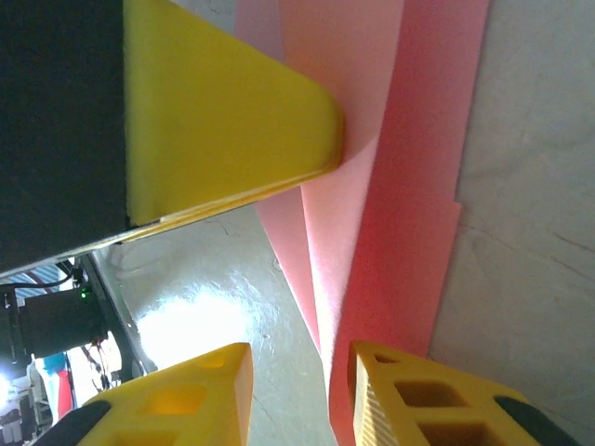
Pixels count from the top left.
Guess how far pixel 429,247 is from the lens. Give it in centimetres.
8.5 cm.
Which one is more distant from the lens: pixel 335,388 or pixel 85,318?
Pixel 85,318.
What's the distance between pixel 120,399 and pixel 314,359 (centimetres)?
7.6 cm.
Please compare pixel 201,319 and pixel 253,129 and say which is nearer to the camera.
Pixel 253,129.
How much larger is the depth of pixel 314,359 than that of pixel 120,399 (centimetres)?
6.4 cm.
